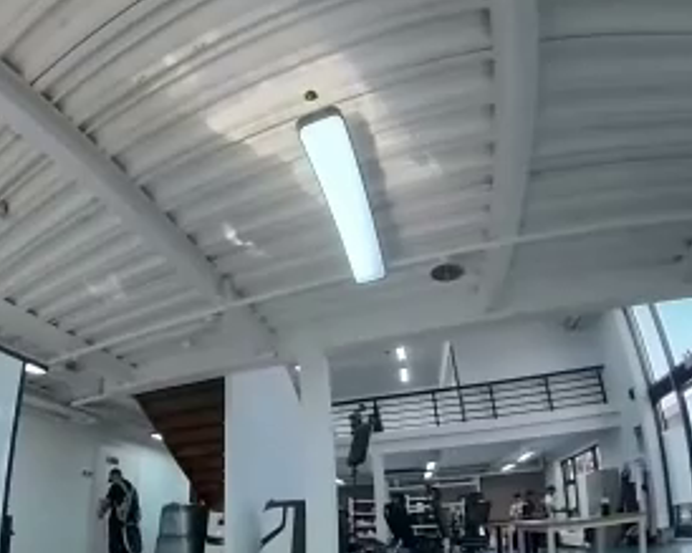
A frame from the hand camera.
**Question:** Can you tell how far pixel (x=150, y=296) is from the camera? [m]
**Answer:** About 2.87 m from the camera.

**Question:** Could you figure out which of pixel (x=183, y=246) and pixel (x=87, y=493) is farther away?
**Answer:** Pixel (x=87, y=493), it's more distant.

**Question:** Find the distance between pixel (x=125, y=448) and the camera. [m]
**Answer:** About 4.67 m from the camera.

